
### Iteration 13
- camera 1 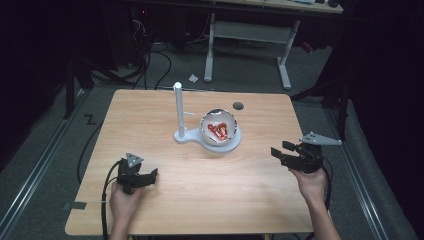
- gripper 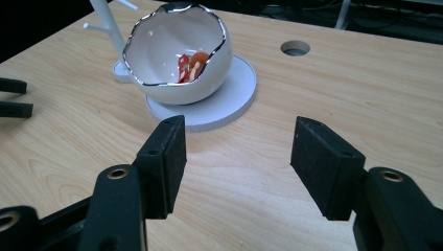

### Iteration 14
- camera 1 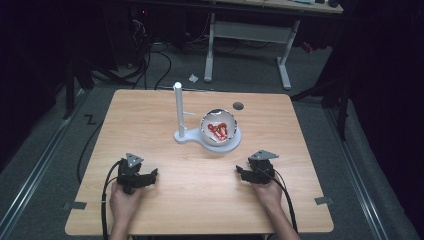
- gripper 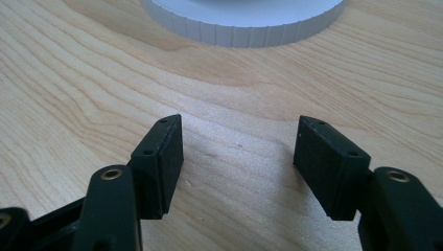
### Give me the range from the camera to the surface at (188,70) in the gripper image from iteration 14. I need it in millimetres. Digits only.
134

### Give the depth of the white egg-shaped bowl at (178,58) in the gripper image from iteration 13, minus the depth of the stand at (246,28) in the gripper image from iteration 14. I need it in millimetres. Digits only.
217

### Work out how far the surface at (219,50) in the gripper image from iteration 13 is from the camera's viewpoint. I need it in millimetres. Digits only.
257

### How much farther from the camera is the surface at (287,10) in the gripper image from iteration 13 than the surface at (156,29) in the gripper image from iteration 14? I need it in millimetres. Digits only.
1608

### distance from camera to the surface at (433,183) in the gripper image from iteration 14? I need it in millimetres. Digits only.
103

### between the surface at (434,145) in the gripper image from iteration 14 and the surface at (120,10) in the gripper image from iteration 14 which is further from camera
surface at (120,10) in the gripper image from iteration 14

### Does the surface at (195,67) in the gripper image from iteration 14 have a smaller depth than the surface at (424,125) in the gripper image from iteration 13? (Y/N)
Y.

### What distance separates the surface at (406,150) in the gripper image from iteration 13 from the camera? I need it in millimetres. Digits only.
250

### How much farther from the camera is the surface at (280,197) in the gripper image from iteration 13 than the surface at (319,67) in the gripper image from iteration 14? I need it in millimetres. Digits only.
96

